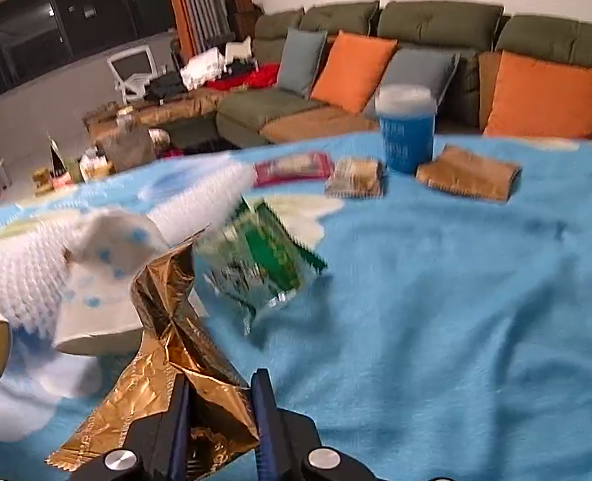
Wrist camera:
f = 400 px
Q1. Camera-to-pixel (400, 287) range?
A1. 23.7 cm

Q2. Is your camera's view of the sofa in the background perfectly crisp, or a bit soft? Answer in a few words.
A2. A bit soft

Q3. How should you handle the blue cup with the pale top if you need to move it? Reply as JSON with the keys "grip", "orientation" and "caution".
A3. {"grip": "gently around the sides", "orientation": "keep upright", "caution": "it may contain something that could spill, so avoid squeezing or tilting it"}

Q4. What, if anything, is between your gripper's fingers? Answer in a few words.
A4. A crumpled gold foil wrapper

